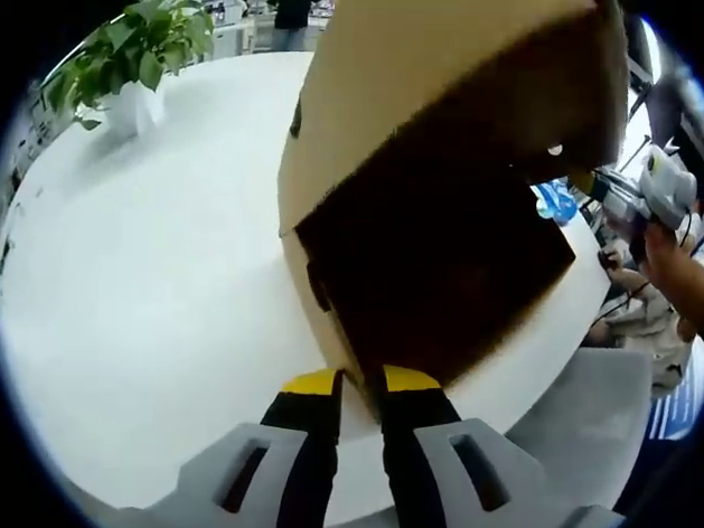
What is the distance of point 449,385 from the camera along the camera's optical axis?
18.3 cm

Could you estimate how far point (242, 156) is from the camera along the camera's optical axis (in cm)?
27.5

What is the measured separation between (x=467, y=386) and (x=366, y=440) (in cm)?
10.9

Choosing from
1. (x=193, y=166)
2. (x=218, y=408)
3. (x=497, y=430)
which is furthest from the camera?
(x=193, y=166)

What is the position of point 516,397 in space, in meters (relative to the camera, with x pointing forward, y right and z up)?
(0.188, 0.185, -0.153)

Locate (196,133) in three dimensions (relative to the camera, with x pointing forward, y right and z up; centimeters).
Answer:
(28.7, -26.4, 21.7)

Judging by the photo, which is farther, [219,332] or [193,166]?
[193,166]

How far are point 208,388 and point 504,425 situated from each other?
29.0 cm

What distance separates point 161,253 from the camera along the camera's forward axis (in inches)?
7.43

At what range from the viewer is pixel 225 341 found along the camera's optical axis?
169mm

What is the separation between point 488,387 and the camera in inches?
7.49

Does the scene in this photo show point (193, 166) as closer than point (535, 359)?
No

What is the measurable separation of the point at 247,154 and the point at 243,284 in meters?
0.192

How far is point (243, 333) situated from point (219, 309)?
3.1 cm

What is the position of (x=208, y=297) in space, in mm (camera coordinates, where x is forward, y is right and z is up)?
(183, -129, -30)

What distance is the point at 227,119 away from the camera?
31.7cm

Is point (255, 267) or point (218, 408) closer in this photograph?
point (218, 408)

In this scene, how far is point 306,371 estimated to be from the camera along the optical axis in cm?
17.3

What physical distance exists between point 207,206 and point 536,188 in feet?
1.891

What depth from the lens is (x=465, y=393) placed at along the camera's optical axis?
0.185m

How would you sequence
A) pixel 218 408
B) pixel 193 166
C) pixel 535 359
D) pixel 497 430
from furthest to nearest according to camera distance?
pixel 193 166
pixel 535 359
pixel 497 430
pixel 218 408

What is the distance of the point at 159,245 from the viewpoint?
0.629ft

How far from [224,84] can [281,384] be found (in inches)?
25.71
